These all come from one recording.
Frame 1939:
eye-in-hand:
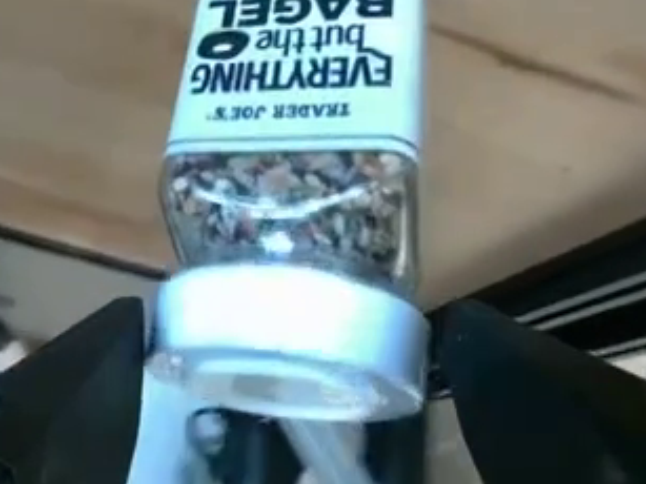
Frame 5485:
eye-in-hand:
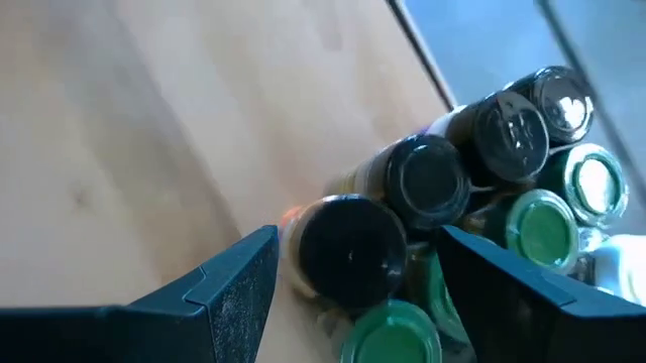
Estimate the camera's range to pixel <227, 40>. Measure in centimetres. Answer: 24 cm
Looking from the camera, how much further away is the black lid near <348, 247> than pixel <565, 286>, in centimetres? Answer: 6 cm
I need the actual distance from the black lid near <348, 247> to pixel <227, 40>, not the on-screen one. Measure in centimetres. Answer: 19 cm
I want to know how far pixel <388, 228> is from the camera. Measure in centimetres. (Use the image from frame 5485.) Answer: 13 cm
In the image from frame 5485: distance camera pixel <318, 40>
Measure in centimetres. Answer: 26 cm
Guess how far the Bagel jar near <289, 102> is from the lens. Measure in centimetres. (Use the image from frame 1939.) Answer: 11 cm
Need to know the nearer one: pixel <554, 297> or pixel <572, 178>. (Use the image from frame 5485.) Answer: Pixel <554, 297>
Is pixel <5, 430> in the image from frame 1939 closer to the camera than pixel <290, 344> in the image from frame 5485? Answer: Yes
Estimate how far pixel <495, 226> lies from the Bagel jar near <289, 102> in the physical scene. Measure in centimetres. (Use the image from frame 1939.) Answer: 19 cm
